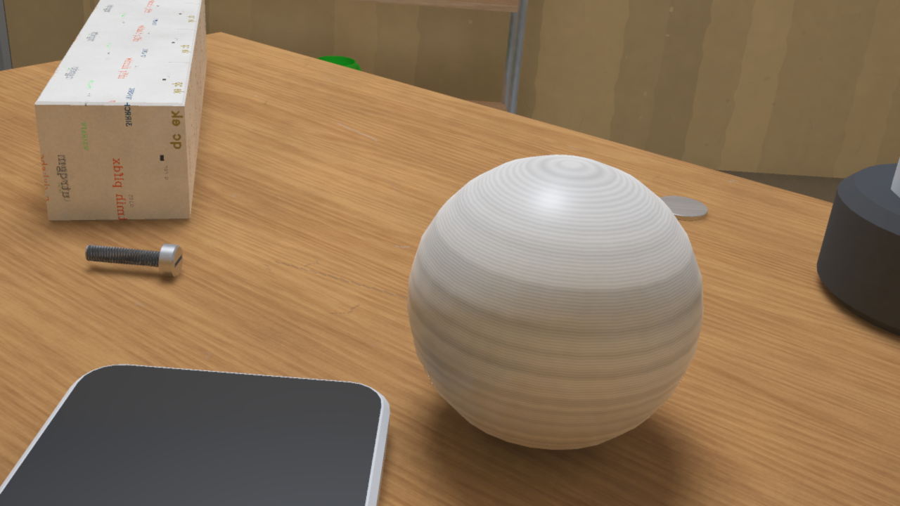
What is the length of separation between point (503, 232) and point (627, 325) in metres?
0.030

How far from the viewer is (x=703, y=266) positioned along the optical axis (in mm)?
309

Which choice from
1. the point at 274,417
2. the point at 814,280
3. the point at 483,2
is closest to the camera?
the point at 274,417

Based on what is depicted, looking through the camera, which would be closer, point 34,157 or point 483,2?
point 34,157

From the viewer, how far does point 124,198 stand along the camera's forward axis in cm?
30.4

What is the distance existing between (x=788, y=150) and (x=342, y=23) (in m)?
1.271

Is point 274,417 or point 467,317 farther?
point 274,417

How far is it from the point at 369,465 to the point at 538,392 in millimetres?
39

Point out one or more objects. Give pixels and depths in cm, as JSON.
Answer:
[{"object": "ball", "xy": [555, 302], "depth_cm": 17.8}, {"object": "bolt", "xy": [160, 259], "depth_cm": 27.0}]

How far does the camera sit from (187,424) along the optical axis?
200 millimetres

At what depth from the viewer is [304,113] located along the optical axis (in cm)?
42.3

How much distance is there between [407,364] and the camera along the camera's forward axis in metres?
0.242

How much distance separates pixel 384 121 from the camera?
422 millimetres

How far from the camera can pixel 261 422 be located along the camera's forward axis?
0.663ft

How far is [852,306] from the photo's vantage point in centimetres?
28.1

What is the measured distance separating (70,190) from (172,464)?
0.143 m

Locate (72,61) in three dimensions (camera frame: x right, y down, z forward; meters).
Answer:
(-0.132, -0.067, 0.327)

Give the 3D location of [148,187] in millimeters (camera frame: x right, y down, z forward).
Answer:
(-98, -21, 304)
